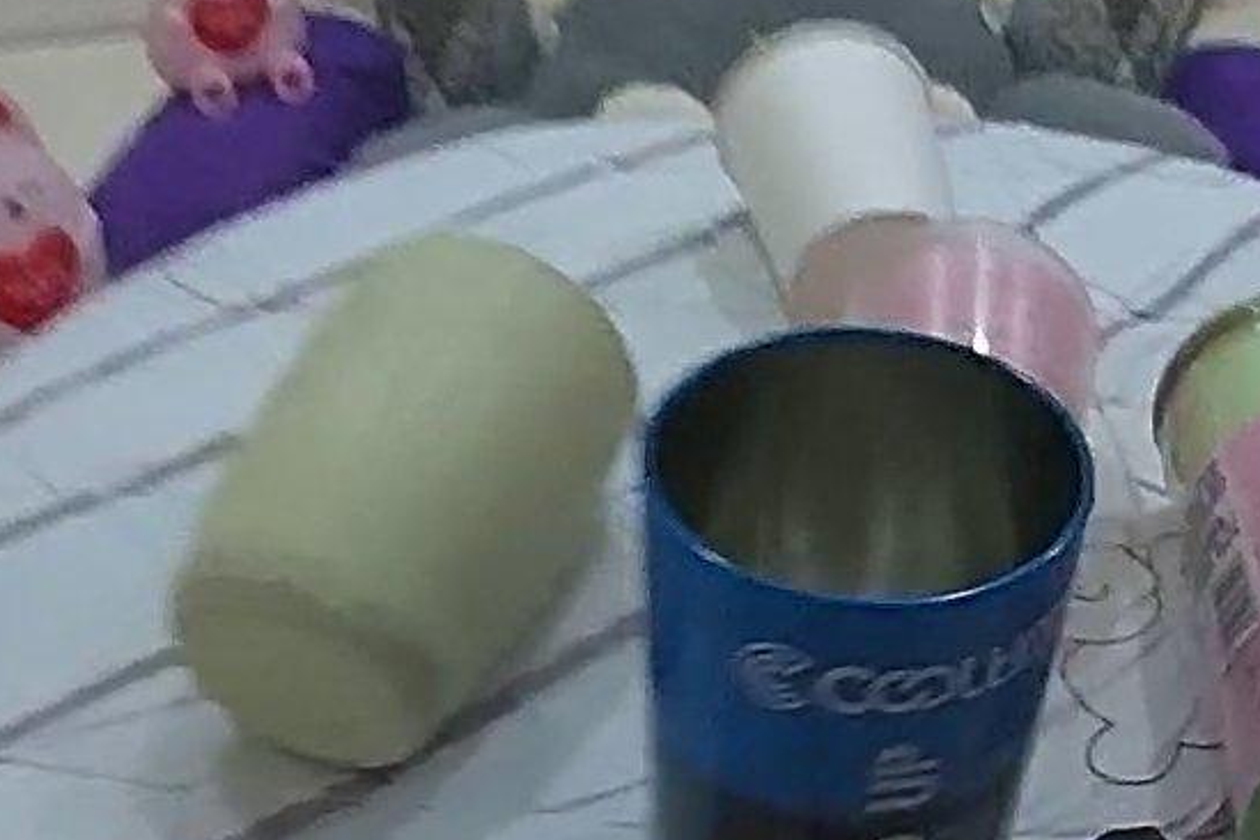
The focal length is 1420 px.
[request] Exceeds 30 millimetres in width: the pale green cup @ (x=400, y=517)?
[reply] Yes.
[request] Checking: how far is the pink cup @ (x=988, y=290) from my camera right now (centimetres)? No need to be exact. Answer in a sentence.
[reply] In this image, the depth of the pink cup @ (x=988, y=290) is roughly 32 centimetres.
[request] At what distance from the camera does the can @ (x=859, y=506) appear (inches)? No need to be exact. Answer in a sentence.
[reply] From the lens, the can @ (x=859, y=506) is about 9 inches away.
